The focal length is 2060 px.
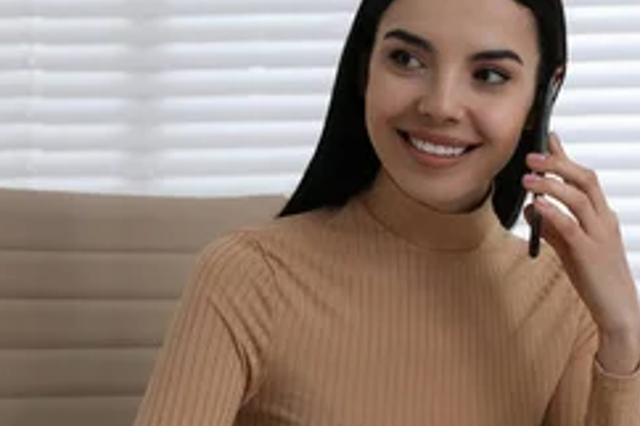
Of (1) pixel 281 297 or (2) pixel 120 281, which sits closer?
(1) pixel 281 297

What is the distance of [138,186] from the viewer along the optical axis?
148 inches

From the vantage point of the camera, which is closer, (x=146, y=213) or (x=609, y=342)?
(x=609, y=342)

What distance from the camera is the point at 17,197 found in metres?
2.38

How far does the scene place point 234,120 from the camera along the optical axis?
373cm

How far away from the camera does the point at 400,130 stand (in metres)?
1.92

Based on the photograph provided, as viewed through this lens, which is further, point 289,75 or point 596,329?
point 289,75

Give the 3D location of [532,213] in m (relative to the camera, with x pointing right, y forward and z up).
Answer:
(0.19, 1.85, 0.00)

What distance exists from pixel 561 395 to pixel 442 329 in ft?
0.45

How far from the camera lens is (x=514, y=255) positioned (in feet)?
6.70

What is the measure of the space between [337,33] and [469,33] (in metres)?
1.81

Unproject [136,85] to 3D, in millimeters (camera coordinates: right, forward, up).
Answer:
(-332, 3787, 231)

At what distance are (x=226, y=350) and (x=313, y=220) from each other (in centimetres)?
21

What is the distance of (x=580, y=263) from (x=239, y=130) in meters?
1.97

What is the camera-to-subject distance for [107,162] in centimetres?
377

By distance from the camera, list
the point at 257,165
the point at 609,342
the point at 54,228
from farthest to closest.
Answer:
the point at 257,165 > the point at 54,228 > the point at 609,342

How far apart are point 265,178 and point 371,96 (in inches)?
70.9

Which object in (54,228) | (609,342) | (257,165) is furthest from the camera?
(257,165)

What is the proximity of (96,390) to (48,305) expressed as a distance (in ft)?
0.37

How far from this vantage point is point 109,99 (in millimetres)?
3807

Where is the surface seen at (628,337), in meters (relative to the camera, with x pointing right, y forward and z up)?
(0.27, 1.83, -0.11)

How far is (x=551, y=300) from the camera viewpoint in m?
2.02

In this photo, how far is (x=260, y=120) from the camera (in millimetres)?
3730
